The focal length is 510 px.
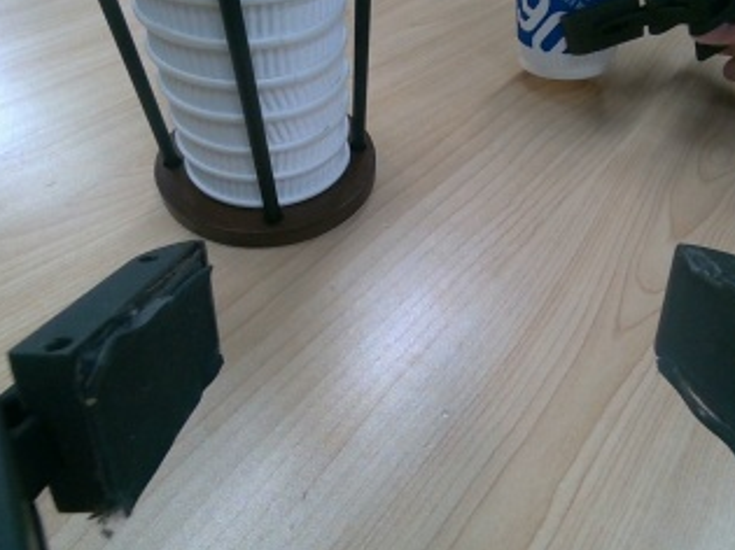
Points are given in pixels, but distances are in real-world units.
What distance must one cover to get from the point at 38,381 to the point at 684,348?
0.098m

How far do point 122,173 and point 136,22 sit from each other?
164mm

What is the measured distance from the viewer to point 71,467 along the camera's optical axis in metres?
0.069

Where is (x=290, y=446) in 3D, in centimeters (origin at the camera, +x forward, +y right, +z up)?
(17.7, -2.6, -5.9)

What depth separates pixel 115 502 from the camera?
7.1 cm

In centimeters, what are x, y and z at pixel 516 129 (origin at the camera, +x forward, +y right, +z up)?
(29.5, 8.9, 8.7)

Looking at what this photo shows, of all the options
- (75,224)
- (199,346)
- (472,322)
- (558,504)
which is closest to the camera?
(199,346)

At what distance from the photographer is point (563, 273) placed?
225 mm

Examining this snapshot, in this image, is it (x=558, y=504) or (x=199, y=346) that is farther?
(x=558, y=504)

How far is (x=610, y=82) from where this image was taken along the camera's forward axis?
0.333 meters

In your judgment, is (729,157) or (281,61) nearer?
(281,61)

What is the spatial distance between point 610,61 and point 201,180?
0.248 meters

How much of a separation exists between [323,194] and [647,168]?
0.184 meters

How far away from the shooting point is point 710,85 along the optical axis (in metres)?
0.335

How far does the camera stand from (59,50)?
1.116 ft

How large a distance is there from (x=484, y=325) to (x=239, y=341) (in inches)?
3.88

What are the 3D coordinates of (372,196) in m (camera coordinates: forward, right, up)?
(0.255, 0.003, 0.039)

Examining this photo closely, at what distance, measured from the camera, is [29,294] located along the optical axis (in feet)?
0.709

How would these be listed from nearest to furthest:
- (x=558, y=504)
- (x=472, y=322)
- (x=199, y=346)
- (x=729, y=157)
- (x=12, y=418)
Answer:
(x=12, y=418)
(x=199, y=346)
(x=558, y=504)
(x=472, y=322)
(x=729, y=157)

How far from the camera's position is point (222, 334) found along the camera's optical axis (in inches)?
8.05

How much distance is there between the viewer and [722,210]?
254 mm

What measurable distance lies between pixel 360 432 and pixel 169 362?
110 millimetres

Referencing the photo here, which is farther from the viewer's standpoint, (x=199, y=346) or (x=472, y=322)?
(x=472, y=322)
